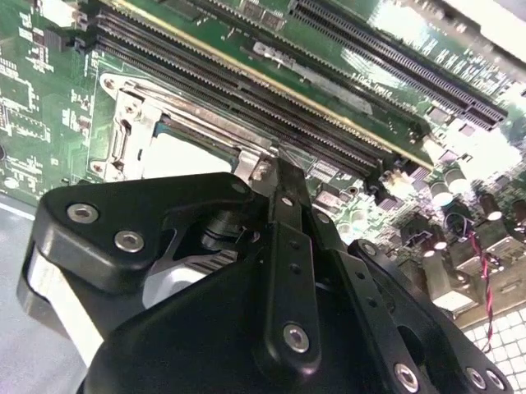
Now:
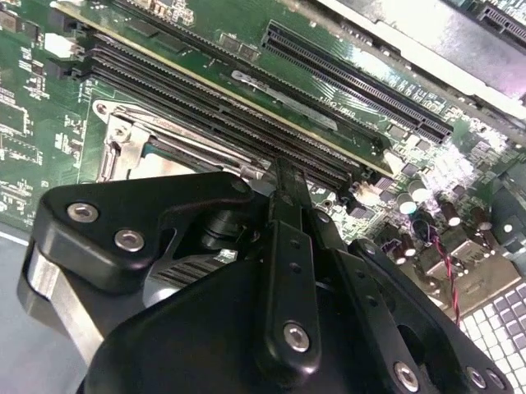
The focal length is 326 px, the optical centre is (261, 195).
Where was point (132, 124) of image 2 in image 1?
[143, 101]
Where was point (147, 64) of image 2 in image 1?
[158, 34]
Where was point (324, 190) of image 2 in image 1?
[350, 177]
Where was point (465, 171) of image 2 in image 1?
[513, 161]
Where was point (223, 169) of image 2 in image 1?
[241, 152]
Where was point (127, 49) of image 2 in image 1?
[136, 16]
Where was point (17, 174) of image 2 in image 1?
[26, 151]
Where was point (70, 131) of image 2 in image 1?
[77, 107]
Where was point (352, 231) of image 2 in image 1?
[378, 219]
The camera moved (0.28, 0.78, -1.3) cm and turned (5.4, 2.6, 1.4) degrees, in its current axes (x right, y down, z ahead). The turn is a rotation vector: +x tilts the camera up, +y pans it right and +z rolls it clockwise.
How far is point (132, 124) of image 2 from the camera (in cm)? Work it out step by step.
In image 1: (143, 101)
Lens distortion: small
With the camera's turn undone = (143, 101) rotated by (-5.4, -2.6, -1.4) degrees = (127, 135)
Parallax in y = 135 - 124 = 11 px
Pixels from centre = 135 - 195 = -60 px
Depth = (focal length × move down - pixels from centre × move ahead) / parallax = (326 × 0.78 - (-60) × (-1.3)) / 11 = (254.28 - 78) / 11 = 176.28 / 11 = 16.0 cm
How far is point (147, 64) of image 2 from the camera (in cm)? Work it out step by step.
In image 1: (158, 34)
Lens distortion: small
With the camera's turn undone = (158, 34) rotated by (-5.4, -2.6, -1.4) degrees = (143, 71)
Parallax in y = 71 - 64 = 7 px, too small to triangulate
Estimated depth ≈ 14.6 cm
